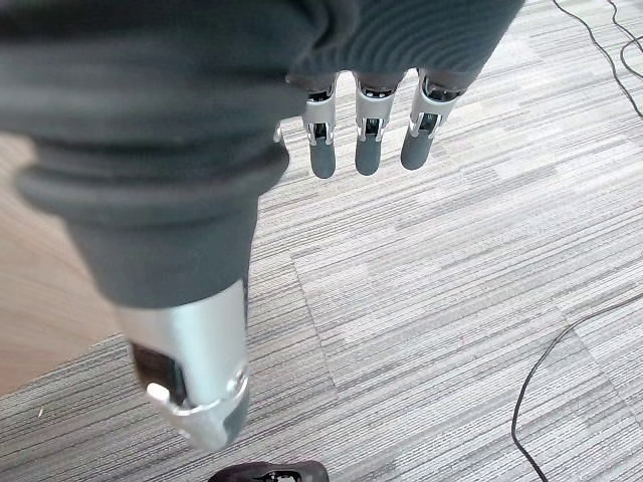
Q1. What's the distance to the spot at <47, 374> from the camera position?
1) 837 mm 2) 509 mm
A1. 2

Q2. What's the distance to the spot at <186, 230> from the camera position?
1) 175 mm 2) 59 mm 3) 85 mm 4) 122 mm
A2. 2

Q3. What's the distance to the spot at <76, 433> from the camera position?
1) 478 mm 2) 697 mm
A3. 1

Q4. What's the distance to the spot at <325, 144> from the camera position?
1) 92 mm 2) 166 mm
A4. 2

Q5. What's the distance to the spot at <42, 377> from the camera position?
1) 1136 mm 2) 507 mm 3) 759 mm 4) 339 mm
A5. 2

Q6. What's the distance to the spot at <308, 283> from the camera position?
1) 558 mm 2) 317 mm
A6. 1

